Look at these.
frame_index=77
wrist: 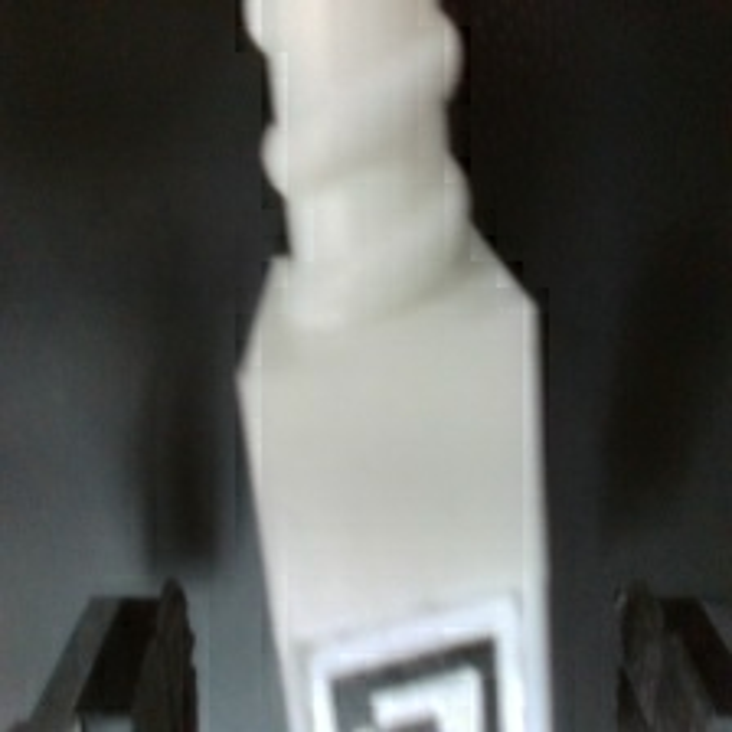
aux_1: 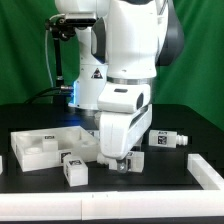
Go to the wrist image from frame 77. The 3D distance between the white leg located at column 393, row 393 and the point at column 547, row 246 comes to 40 mm.
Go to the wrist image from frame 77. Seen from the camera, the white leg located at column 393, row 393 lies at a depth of 55 mm.
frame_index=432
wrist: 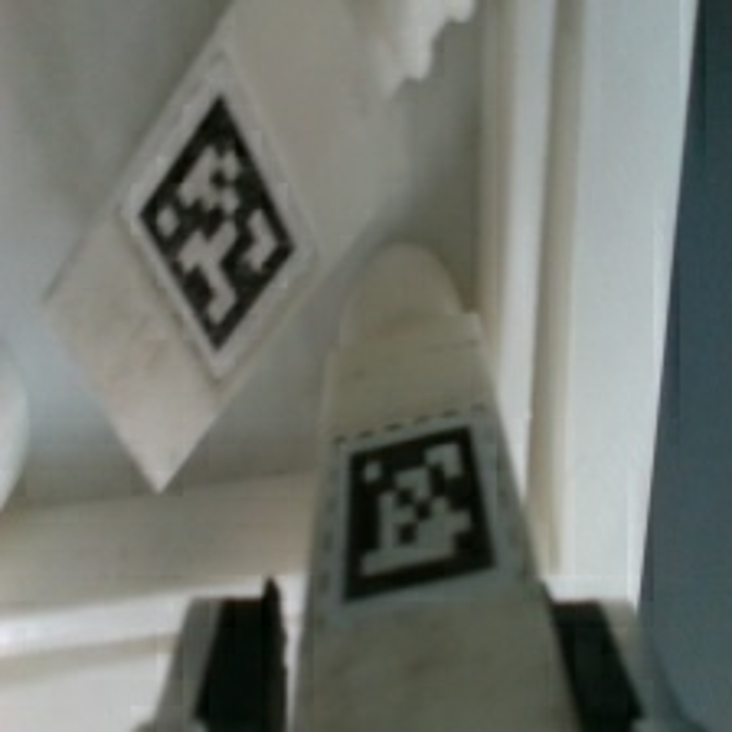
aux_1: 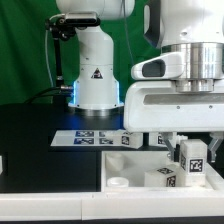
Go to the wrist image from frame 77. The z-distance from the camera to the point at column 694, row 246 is 84 mm.
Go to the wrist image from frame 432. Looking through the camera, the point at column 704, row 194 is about 133 mm away.
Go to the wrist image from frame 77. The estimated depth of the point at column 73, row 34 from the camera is 73 mm.
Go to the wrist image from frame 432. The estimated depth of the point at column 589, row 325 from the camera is 111 mm.
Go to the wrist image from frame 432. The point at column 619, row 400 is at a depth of 115 mm.
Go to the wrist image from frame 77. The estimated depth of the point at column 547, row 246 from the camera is 83 mm.
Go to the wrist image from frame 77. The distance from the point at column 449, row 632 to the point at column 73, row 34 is 69 mm.
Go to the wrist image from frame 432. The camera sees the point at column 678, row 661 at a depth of 171 mm.
